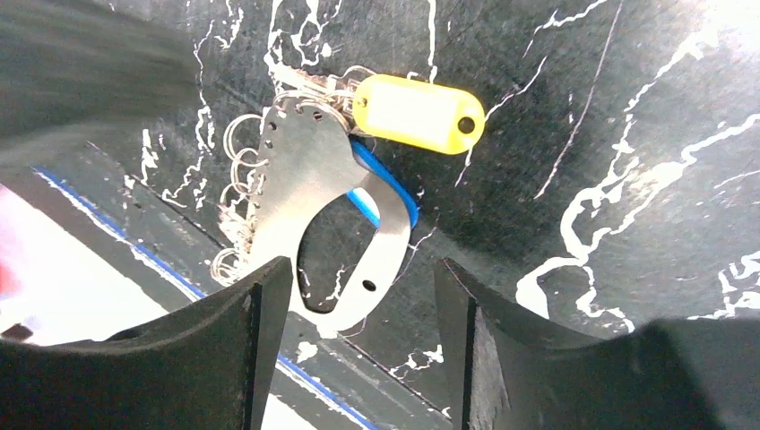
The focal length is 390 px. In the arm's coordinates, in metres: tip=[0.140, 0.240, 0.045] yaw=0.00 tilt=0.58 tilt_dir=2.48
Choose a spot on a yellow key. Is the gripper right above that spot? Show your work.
Yellow key: pixel (426, 116)
Where the gripper would land: (392, 228)
Gap right in the picture ≈ 0.014 m
Gap up in the picture ≈ 0.053 m
Picture right, in the arm's axes = (cos(yaw), sin(yaw)) = (cos(0.00), sin(0.00)) = (1.000, 0.000)
Picture up, in the arm's axes = (-sin(yaw), cos(yaw)) = (0.000, 1.000)
Move = gap right · picture right + gap up · picture up = 0.014 · (1.000, 0.000) + 0.053 · (0.000, 1.000) = (0.014, 0.053) m
New position = tip + move = (0.140, 0.240) + (0.014, 0.053) = (0.154, 0.293) m
Distance to move = √(0.014² + 0.053²) = 0.055 m
Lined up (within 0.02 m)? 0.055 ≥ 0.02, so no
